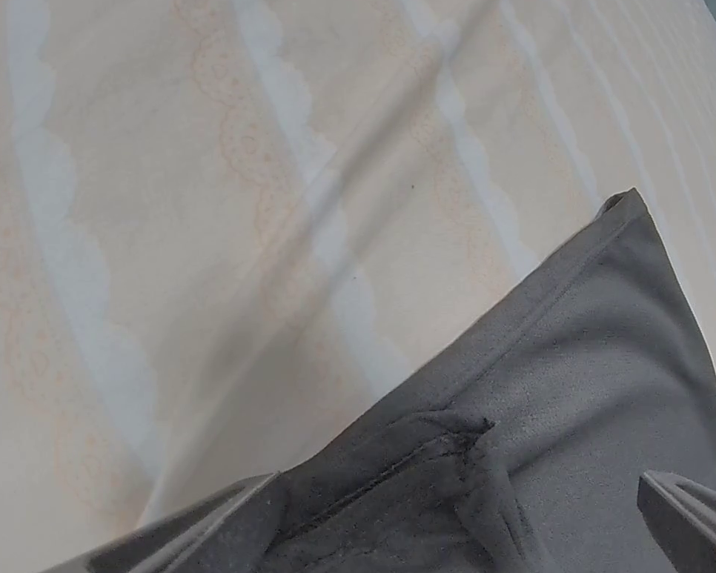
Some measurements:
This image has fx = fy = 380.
point (668, 227) distance to camera = 22 cm
closer: point (703, 185) or point (536, 160) = point (536, 160)
point (504, 496) camera distance = 12 cm
distance from camera to point (183, 6) = 12 cm
dist point (270, 408) to point (504, 496) = 8 cm
